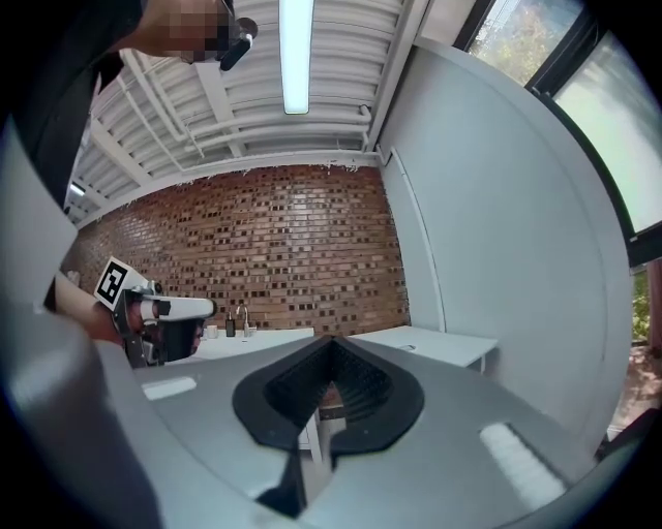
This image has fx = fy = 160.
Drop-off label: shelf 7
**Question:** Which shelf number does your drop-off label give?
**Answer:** Shelf 7

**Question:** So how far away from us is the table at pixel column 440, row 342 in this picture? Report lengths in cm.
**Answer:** 69 centimetres

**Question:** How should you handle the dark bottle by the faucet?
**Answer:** Grip it gently and keep it upright.

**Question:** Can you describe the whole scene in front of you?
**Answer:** I see a room with a brick wall at the back, white surfaces in front of it and a faucet standing near a dark bottle. There's a white ceiling with a long bright light overhead, a plain pale wall on the right and windows beyond it. A person's hand is at the left with a gripper-like device that has a black-and-white square marker.

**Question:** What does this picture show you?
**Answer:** It shows a wide fisheye view past a dark gripper into a room with a brick wall, white counters and a person holding a device on the left.

